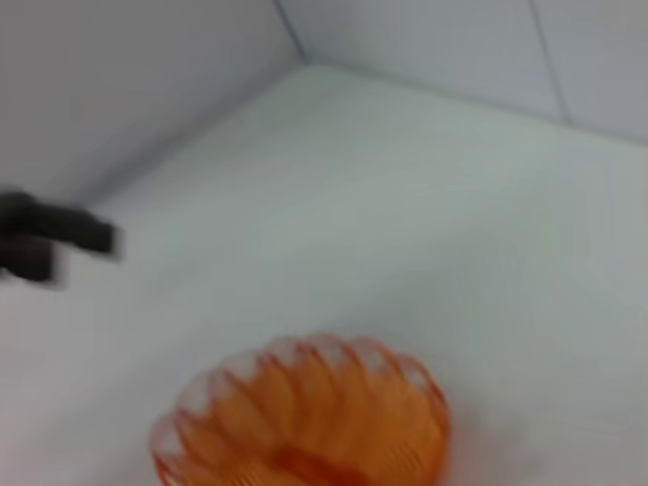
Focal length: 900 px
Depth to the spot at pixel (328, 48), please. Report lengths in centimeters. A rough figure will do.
90 cm

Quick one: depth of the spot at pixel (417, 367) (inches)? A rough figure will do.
20 in

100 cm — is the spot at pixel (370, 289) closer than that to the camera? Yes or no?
yes

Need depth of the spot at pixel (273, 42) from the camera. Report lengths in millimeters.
947 mm

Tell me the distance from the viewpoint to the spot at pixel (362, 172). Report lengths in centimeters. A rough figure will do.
71 cm

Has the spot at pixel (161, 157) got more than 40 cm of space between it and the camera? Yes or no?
yes

